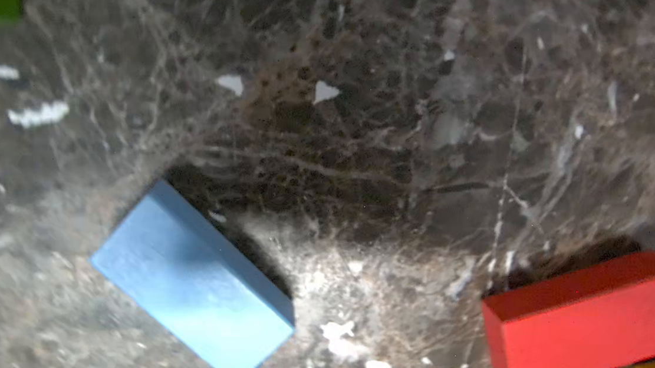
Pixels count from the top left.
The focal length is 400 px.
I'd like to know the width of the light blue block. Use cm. about 3.1 cm
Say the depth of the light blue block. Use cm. about 11.7 cm
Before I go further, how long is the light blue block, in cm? about 5.9 cm
